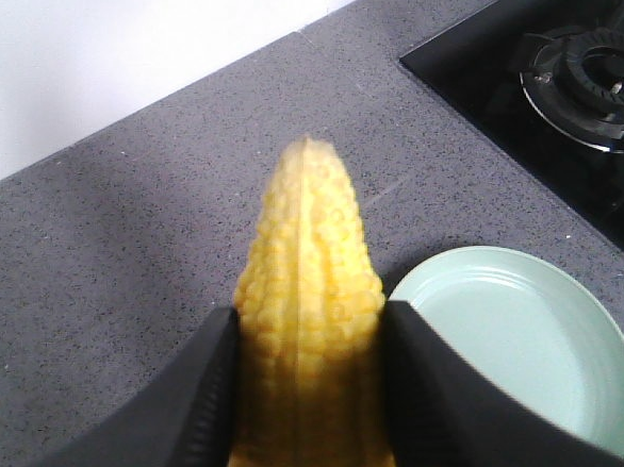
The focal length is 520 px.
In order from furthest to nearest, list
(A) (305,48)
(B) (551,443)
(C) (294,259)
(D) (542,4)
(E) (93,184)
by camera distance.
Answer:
(D) (542,4), (A) (305,48), (E) (93,184), (C) (294,259), (B) (551,443)

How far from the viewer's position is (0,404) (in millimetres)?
394

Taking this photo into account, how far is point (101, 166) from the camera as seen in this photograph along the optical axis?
1.623ft

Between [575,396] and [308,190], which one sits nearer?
[308,190]

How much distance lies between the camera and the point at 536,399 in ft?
1.342

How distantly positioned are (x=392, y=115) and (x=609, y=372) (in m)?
0.301

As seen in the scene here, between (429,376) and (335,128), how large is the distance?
467 millimetres

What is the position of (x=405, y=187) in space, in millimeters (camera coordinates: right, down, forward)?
(89, -44, 503)

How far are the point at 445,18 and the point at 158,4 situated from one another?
0.344 m

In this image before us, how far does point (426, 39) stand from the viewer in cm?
60.2

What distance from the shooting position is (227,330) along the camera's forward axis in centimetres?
10.4

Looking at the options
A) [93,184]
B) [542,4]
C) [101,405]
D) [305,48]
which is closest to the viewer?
[101,405]

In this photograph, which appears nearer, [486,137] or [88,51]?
[88,51]

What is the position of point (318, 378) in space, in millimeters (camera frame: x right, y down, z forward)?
(1, 27, 102)

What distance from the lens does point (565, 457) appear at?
2.52 inches

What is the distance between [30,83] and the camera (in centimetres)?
42.8

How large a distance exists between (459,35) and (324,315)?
580mm

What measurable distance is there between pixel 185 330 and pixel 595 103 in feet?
1.472

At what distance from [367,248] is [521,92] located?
0.258 meters

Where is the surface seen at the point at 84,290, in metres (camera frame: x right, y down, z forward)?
(-0.186, 0.047, 0.438)

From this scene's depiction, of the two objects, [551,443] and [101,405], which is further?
[101,405]

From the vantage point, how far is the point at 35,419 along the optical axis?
0.390 metres

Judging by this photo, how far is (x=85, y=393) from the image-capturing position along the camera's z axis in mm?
401
